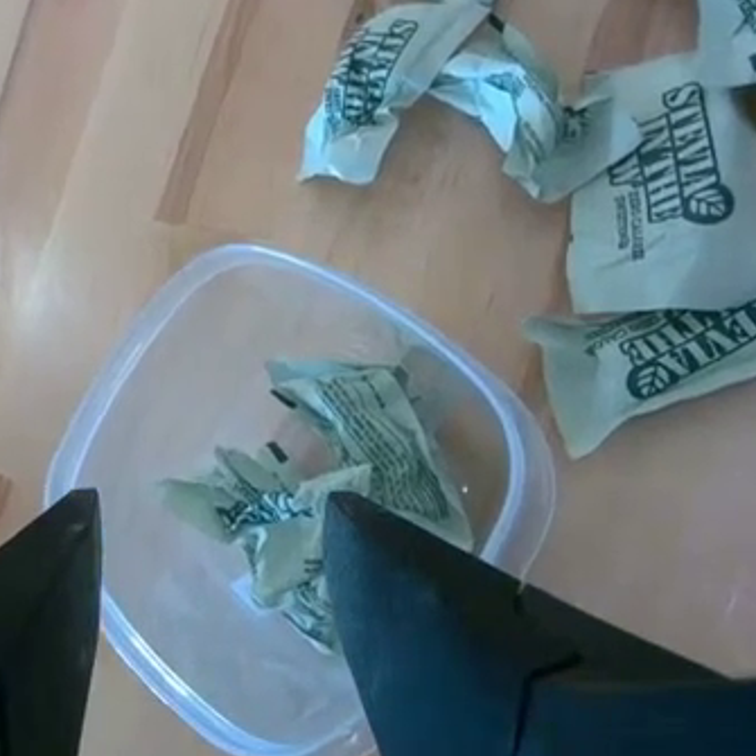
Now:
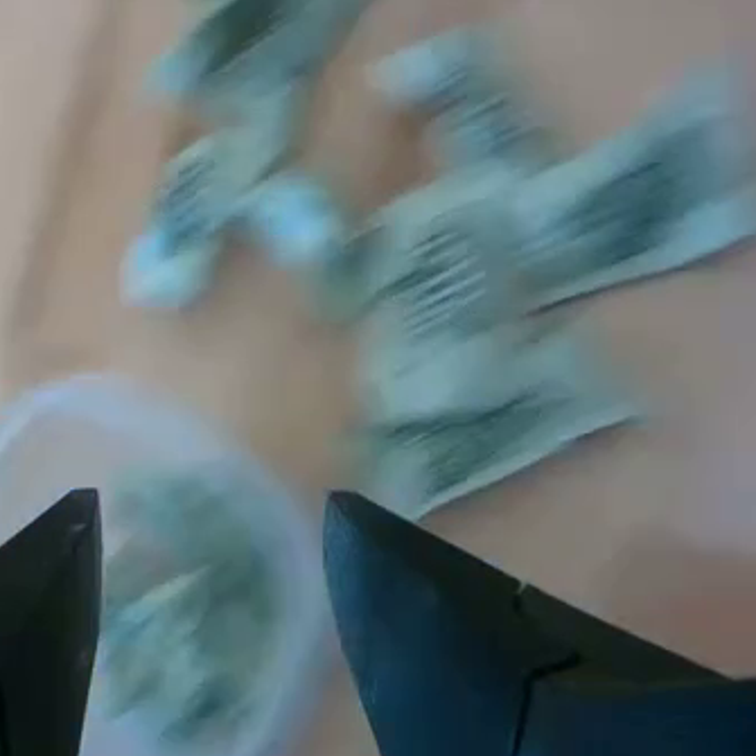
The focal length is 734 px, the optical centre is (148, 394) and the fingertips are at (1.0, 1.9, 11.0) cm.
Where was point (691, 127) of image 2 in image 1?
out of view
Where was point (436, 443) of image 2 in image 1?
[654, 341]
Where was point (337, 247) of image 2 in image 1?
[554, 119]
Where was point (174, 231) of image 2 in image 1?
[354, 106]
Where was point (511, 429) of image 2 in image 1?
[754, 328]
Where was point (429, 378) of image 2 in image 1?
[654, 266]
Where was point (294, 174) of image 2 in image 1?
[501, 43]
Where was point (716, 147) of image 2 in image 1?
out of view
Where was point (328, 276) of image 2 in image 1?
[539, 154]
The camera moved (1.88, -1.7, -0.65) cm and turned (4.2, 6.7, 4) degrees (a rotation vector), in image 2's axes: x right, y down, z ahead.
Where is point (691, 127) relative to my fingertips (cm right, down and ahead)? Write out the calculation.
In image 1: out of view, so can't triangulate
Depth ≈ 14.6 cm
Right of the camera ≈ 11.0 cm
Down from the camera ≈ -5.4 cm
Offset = (right, down, depth) − fingertips = (11.0, -5.4, 14.6) − (1.0, 1.9, 11.0) = (10.0, -7.3, 3.6) cm
Between the fingers? no
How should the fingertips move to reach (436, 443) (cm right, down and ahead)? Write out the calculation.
In image 1: (654, 341)
Lens distortion: small
Without the rotation = (654, 341) rotated by (-4.2, -6.7, -4) degrees = (532, 367)
Shift in x = 532 − 436 = 96 px
Pixels from centre = 532 − 148 = 384 px
Depth = (focal length × move right − pixels from centre × move ahead) / shift = (734 × 1.88 − 384 × (-0.65)) / 96 = (1379.92 − (-249.6)) / 96 = 1629.52 / 96 = 17.0 cm
Right of the camera = (x − centre x) × depth / focal length = (436 − 148) × 17.0 / 734 = 6.7 cm
Down from the camera = (y − centre y) × depth / focal length = (443 − 394) × 17.0 / 734 = 1.1 cm
Offset = (right, down, depth) − fingertips = (6.7, 1.1, 17.0) − (1.0, 1.9, 11.0) = (5.7, -0.8, 6.0) cm
Between the fingers? no
